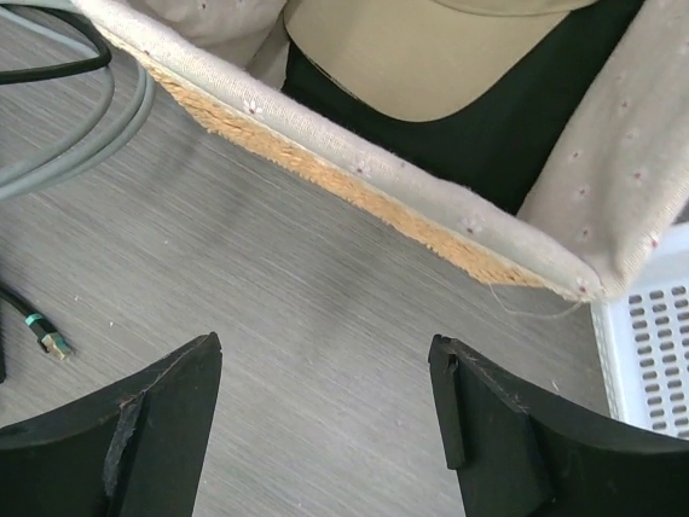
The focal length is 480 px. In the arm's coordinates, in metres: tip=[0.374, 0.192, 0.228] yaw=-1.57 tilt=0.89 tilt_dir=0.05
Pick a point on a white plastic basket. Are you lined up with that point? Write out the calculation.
White plastic basket: at (660, 332)
Going straight down, the gripper lands at: (346, 316)
Error right in the image ≈ 0.231 m
Error up in the image ≈ -0.009 m
Image right, in the arm's axes = (cos(yaw), sin(yaw)) = (cos(-1.57), sin(-1.57)) = (0.001, -1.000)
Image up, in the arm's axes = (-sin(yaw), cos(yaw)) = (1.000, 0.001)
Move = error right · image right + error up · image up = 0.231 · (0.001, -1.000) + (-0.009) · (1.000, 0.001) = (-0.009, -0.231) m
New position = tip + move = (0.374, 0.192) + (-0.009, -0.231) = (0.365, -0.039) m
Distance to move = √((-0.009)² + (-0.231)²) = 0.231 m
Lined up (within 0.02 m)? 0.231 ≥ 0.02, so no
